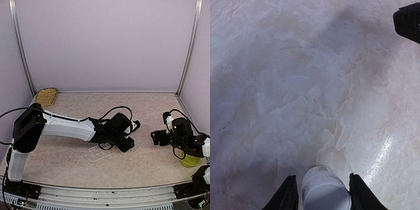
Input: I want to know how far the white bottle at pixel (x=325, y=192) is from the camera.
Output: Roughly 7.3 centimeters.
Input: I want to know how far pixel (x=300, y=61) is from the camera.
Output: Roughly 16.7 centimeters.
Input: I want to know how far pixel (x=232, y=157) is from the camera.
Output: Roughly 13.3 centimeters.
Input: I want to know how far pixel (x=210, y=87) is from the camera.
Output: Roughly 15.1 centimeters.
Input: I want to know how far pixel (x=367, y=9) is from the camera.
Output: Roughly 20.4 centimeters.
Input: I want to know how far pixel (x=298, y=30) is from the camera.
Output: Roughly 18.0 centimeters.
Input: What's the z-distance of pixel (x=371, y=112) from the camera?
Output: Roughly 15.6 centimeters.
